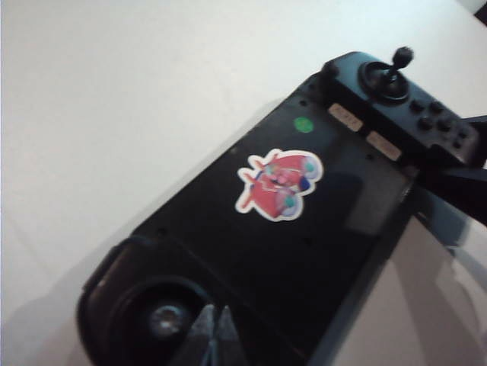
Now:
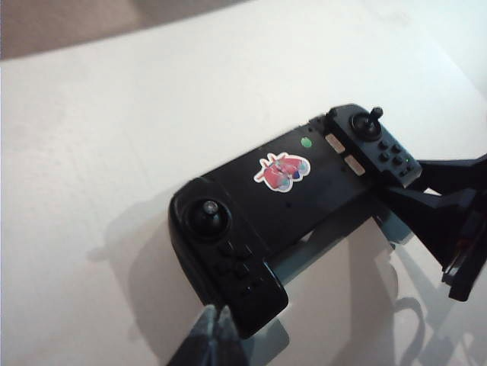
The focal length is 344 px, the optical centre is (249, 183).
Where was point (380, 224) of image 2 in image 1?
[426, 224]
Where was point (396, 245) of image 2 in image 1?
[455, 249]
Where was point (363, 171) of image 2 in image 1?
[398, 152]
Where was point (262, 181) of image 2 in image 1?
[252, 208]
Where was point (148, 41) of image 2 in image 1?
out of view
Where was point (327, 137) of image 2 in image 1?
[331, 110]
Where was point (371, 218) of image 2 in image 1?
[413, 218]
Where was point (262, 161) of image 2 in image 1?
[242, 172]
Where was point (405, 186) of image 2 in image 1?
[467, 163]
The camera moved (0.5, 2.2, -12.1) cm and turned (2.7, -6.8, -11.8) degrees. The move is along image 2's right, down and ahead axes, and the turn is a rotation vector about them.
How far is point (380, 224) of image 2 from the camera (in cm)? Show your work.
In image 1: (426, 224)
Lens distortion: small
With the camera's turn undone = (426, 224) rotated by (-2.7, 6.8, 11.8) degrees = (468, 287)
Disparity in x = 468 - 380 = 88 px
Pixels from centre = 468 - 249 = 219 px
Depth = (focal length * move right - pixels from centre * move ahead) / disparity = (344 * 0.5 - 219 * (-12.1)) / 88 = (172 - (-2649.9)) / 88 = 2821.9 / 88 = 32.1 cm
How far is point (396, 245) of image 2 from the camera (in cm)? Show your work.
In image 1: (455, 249)
Lens distortion: small
With the camera's turn undone = (455, 249) rotated by (-2.7, 6.8, 11.8) degrees = (496, 321)
Disparity in x = 496 - 396 = 100 px
Pixels from centre = 496 - 249 = 247 px
Depth = (focal length * move right - pixels from centre * move ahead) / disparity = (344 * 0.5 - 247 * (-12.1)) / 100 = (172 - (-2988.7)) / 100 = 3160.7 / 100 = 31.6 cm
